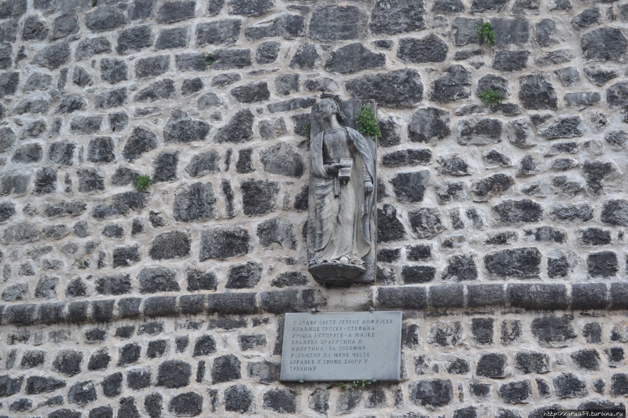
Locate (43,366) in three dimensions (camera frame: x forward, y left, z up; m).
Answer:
(8.77, 2.33, -1.36)

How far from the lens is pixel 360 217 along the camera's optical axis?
8.28 m

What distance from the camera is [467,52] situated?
889 centimetres

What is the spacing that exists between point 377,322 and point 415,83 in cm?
217

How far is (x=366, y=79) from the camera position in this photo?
29.4ft

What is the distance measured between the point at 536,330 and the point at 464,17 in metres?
2.89

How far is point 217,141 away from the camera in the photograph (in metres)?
9.10

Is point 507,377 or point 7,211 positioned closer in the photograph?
point 507,377

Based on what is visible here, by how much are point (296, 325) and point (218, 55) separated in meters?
2.73

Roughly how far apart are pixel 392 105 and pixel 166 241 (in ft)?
7.53

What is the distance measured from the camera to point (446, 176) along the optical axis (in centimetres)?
850

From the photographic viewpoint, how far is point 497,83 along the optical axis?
8727 millimetres

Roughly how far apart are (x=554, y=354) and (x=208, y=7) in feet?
14.9

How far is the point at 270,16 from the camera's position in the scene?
9.43 m

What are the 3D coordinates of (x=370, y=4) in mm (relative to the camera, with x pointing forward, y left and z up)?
(9242, -509, 1859)

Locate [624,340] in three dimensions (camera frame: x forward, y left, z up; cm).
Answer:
(775, -236, -100)

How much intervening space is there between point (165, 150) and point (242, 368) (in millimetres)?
2190

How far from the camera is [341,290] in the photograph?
8297mm

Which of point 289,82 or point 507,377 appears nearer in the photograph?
point 507,377

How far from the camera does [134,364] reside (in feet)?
28.0
